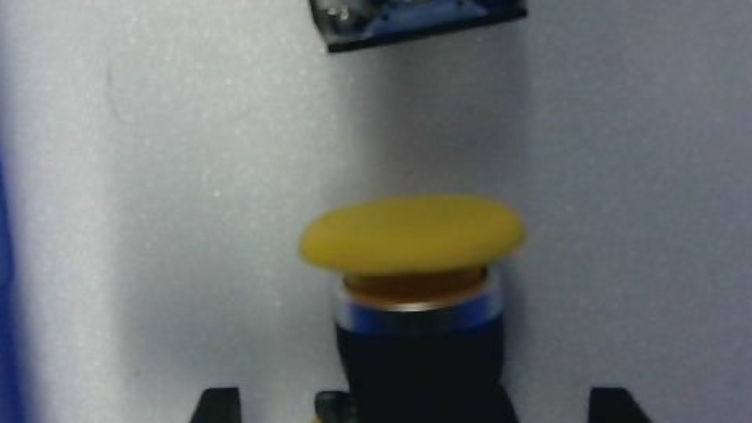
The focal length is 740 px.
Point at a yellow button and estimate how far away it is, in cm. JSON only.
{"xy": [403, 235], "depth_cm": 12.7}
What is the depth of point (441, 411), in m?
0.12
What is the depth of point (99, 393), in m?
0.15
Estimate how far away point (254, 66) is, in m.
0.15
